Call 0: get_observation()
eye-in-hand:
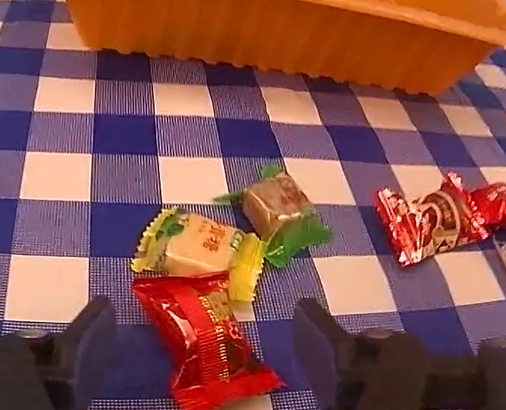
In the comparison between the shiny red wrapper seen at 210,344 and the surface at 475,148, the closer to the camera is the shiny red wrapper seen at 210,344.
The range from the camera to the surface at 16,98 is 24.2 cm.
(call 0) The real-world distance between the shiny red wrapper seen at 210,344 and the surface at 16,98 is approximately 15.4 cm.
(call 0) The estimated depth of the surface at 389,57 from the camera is 29.0 cm.
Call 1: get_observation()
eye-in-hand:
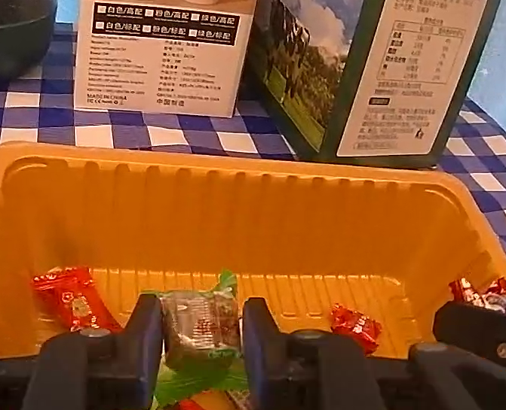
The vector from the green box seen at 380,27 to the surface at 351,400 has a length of 32.3 cm.
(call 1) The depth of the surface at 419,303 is 32.8 cm.
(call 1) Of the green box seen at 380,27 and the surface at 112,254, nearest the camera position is the surface at 112,254.
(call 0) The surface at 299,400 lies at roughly 17.2 cm from the camera.
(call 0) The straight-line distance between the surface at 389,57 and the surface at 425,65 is 2.3 cm.
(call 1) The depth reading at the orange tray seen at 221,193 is 29.3 cm.
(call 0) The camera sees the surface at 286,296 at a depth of 20.0 cm.
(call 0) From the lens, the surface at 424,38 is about 27.4 cm away.
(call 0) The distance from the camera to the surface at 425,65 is 29.6 cm.
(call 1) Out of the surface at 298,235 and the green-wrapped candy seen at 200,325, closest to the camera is the green-wrapped candy seen at 200,325.
